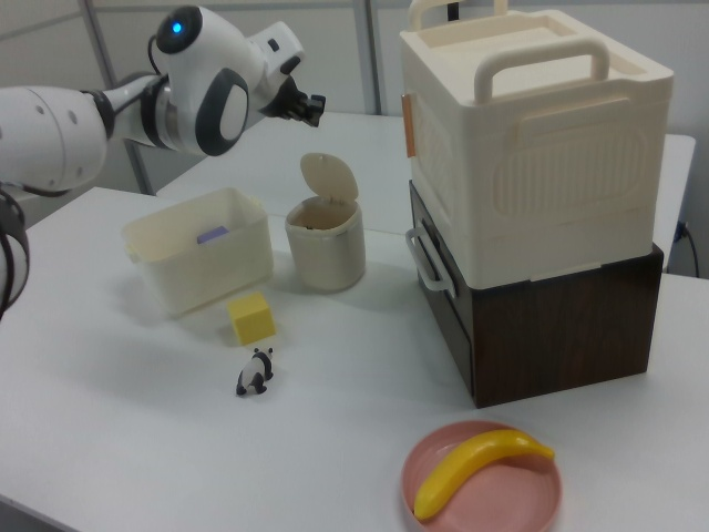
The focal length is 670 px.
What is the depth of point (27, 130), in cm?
63.0
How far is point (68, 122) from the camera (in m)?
0.660
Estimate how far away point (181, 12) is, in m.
0.842
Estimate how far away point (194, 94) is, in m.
0.845
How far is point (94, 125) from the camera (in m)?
0.688
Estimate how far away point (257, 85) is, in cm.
93.3
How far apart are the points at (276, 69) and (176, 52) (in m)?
0.158
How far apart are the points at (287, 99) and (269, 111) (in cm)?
3.2
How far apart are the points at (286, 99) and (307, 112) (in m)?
0.101
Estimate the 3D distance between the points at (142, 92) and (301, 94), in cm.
25.3
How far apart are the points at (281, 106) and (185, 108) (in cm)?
19.7
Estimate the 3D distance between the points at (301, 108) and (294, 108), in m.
0.012
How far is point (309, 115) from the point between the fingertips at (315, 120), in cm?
4.8
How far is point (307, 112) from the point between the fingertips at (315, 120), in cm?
5.3
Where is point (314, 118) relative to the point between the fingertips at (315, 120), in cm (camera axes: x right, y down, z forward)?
0.2, 0.9, -5.9
